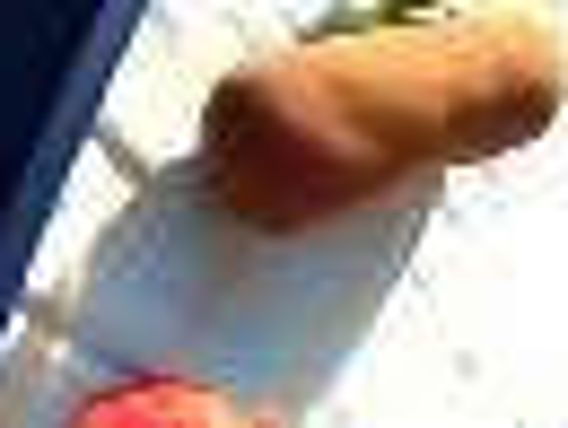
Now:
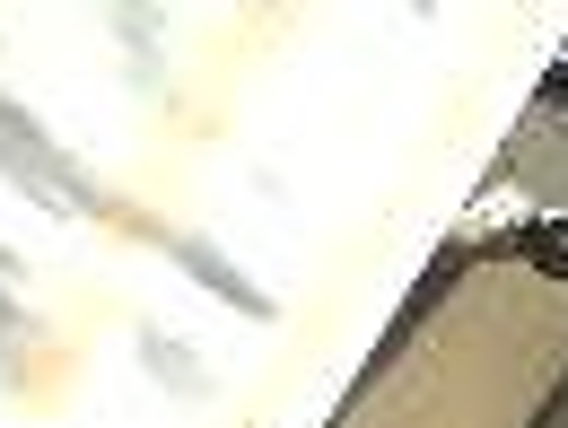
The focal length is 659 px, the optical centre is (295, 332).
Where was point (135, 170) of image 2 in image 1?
out of view
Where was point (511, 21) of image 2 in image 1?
out of view
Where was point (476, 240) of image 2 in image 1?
out of view
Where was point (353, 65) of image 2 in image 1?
out of view
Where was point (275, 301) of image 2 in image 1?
out of view
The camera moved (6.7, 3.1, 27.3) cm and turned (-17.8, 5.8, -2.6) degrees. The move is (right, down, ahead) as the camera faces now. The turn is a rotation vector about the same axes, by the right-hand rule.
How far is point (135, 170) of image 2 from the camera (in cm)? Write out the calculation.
In image 1: out of view, so can't triangulate
Depth ≈ 14.5 cm
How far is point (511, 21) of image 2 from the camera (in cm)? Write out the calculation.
In image 1: out of view, so can't triangulate
Depth ≈ 18.1 cm
